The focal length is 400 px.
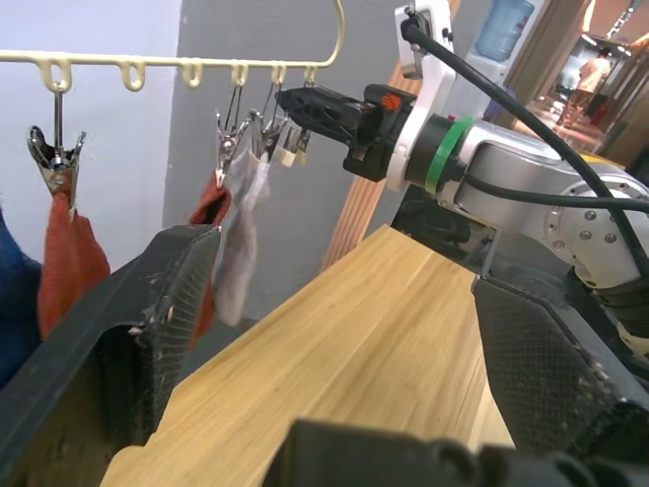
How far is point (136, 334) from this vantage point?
0.060 m

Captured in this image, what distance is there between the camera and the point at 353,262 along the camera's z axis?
1.937ft

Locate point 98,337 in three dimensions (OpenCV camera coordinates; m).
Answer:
(-0.034, 0.014, 0.059)

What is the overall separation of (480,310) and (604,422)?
0.043m

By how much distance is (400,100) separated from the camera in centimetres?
24.5

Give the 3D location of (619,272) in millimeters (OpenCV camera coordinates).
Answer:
(167, 16, 224)

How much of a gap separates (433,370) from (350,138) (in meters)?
0.277

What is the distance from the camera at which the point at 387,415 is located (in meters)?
0.368

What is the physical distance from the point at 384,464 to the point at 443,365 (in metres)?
0.406

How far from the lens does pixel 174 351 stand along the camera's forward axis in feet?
0.235

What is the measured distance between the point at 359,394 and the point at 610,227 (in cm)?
26.1

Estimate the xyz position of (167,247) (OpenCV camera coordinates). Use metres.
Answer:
(-0.031, 0.001, 0.078)

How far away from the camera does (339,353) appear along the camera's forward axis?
16.81 inches

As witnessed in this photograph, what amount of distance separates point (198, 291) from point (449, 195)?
202mm

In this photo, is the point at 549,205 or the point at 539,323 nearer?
the point at 539,323

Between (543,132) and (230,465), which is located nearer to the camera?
(543,132)

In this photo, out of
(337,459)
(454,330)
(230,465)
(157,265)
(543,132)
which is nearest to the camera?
(337,459)

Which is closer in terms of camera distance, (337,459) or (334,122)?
(337,459)

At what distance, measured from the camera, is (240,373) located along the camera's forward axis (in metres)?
0.391

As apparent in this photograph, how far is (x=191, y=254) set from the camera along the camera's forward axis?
7.8 centimetres

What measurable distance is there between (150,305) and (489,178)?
0.221 metres

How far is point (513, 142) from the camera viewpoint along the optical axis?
23.1 centimetres

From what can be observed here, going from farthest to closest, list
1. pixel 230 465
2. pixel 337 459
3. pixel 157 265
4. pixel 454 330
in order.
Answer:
pixel 454 330
pixel 230 465
pixel 157 265
pixel 337 459
